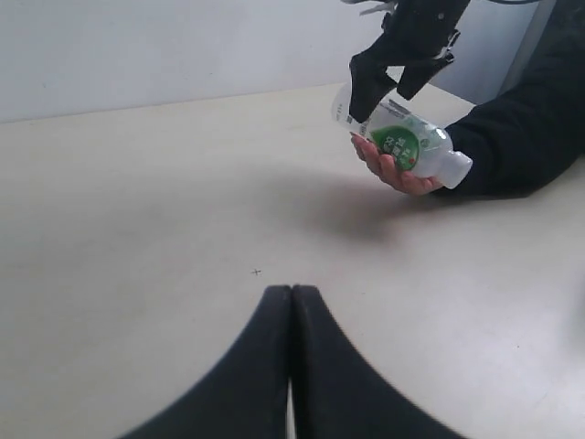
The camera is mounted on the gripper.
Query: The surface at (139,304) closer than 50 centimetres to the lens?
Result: Yes
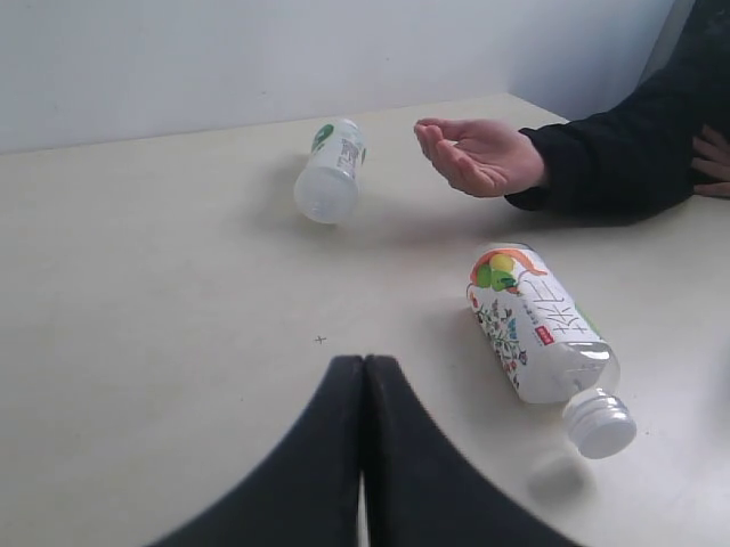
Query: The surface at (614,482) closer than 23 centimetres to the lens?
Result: No
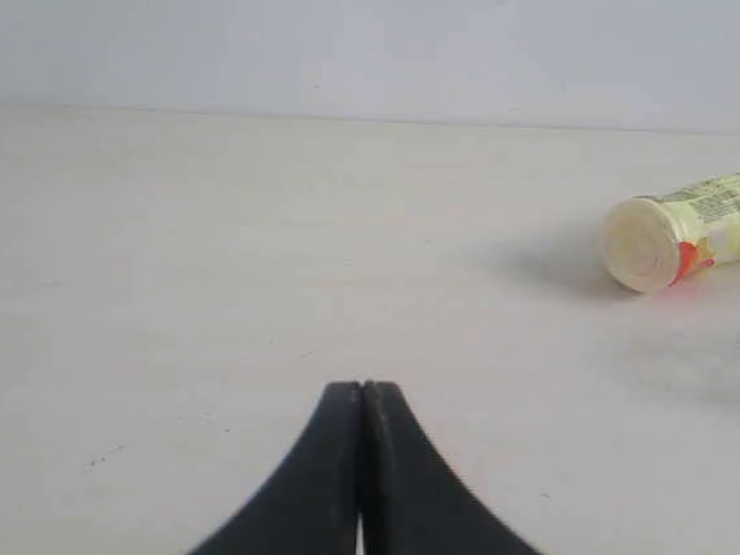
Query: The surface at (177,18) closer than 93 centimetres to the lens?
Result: Yes
